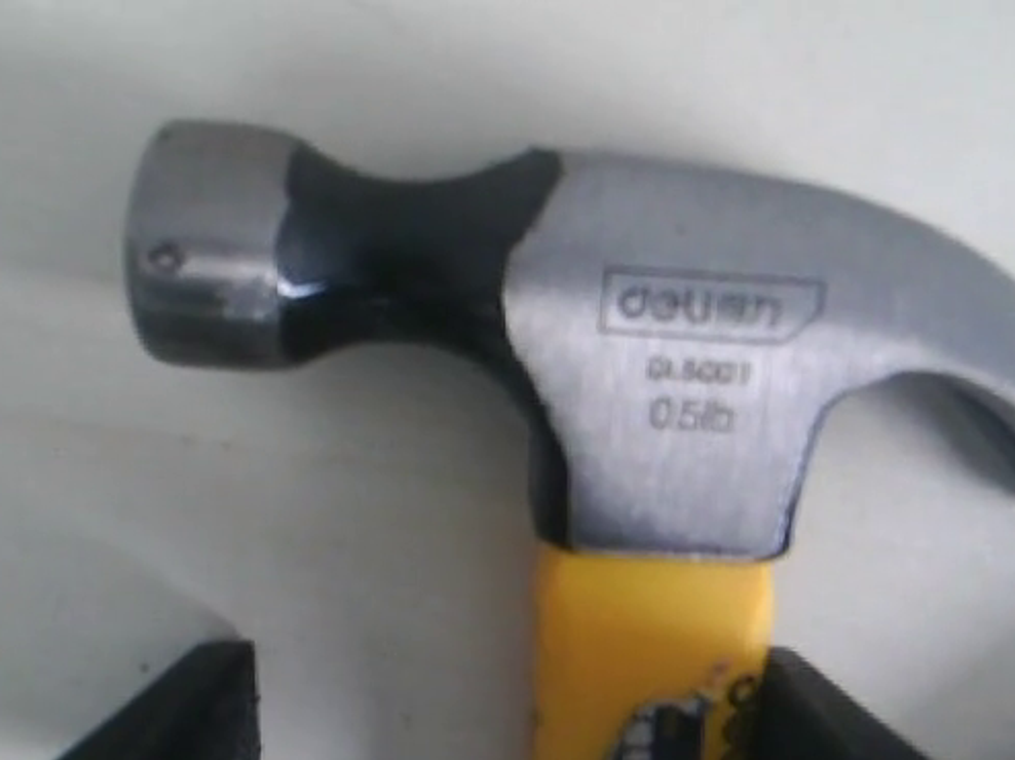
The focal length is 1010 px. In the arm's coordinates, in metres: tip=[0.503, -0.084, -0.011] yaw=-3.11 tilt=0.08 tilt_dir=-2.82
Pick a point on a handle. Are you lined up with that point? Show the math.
Handle: at (652, 641)
Spot straight below the gripper: (505, 717)
Error right in the picture ~ 0.014 m
Error up in the picture ~ 0.018 m
Picture right, in the arm's axes = (cos(yaw), sin(yaw)) = (cos(-3.11), sin(-3.11)) = (-1.000, -0.032)
Picture up, in the arm's axes = (-sin(yaw), cos(yaw)) = (0.032, -1.000)
Move = error right * picture right + error up * picture up = 0.014 * (-1.000, -0.032) + 0.018 * (0.032, -1.000) = (-0.013, -0.018) m
Target = tip + move = (0.503, -0.084) + (-0.013, -0.018) = (0.490, -0.102) m
Distance to move = sqrt((-0.013)**2 + (-0.018)**2) = 0.022 m
Lined up (within 0.02 m)? 0.022 >= 0.02, so no
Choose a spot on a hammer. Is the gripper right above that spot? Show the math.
Hammer: at (674, 317)
Spot straight below the gripper: (505, 717)
Error right in the picture ~ 0.014 m
Error up in the picture ~ 0.051 m
Picture right, in the arm's axes = (cos(yaw), sin(yaw)) = (cos(-3.11), sin(-3.11)) = (-1.000, -0.032)
Picture up, in the arm's axes = (-sin(yaw), cos(yaw)) = (0.032, -1.000)
Move = error right * picture right + error up * picture up = 0.014 * (-1.000, -0.032) + 0.051 * (0.032, -1.000) = (-0.012, -0.051) m
Target = tip + move = (0.503, -0.084) + (-0.012, -0.051) = (0.491, -0.135) m
Distance to move = sqrt((-0.012)**2 + (-0.051)**2) = 0.052 m
Lined up (within 0.02 m)? 0.052 >= 0.02, so no
